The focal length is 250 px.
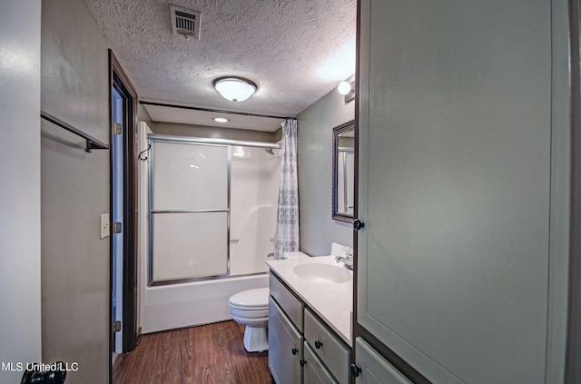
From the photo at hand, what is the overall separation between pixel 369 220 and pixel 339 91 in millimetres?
1244

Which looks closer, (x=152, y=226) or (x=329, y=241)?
(x=329, y=241)

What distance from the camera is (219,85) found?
193 cm

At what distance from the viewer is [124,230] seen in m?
2.08

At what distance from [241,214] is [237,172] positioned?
0.54 metres

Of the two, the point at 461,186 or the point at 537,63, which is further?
the point at 461,186

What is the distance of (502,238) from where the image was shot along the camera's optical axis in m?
0.49

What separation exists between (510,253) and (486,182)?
0.47 ft

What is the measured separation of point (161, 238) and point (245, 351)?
57.8 inches

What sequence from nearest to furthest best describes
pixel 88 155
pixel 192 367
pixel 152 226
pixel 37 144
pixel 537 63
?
1. pixel 537 63
2. pixel 37 144
3. pixel 88 155
4. pixel 192 367
5. pixel 152 226

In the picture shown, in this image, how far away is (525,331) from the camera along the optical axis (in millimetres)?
455

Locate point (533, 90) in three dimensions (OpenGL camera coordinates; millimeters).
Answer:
(434, 182, -447)

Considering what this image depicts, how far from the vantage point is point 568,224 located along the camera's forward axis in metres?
0.40

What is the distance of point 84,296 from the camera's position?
4.03 feet

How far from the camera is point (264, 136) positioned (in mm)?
3607

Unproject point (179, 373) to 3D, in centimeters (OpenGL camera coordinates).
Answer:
(-85, -139, -192)

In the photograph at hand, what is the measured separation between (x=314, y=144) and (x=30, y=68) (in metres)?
1.97

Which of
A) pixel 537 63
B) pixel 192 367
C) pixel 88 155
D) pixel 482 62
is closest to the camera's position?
pixel 537 63

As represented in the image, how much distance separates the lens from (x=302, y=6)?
1177 millimetres

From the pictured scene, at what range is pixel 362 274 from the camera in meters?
0.92

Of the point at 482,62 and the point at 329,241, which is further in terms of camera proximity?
the point at 329,241

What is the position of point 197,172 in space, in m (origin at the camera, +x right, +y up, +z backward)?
(-1.10, 0.24, -2.96)

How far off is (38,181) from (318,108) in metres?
2.03
